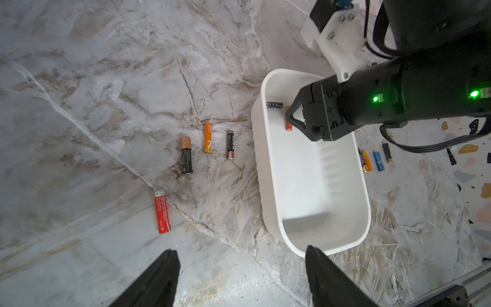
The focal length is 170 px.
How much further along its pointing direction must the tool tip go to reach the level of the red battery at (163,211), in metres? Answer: 0.098 m
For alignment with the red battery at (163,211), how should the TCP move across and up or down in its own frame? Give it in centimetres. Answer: left 9.6 cm; down 5.7 cm
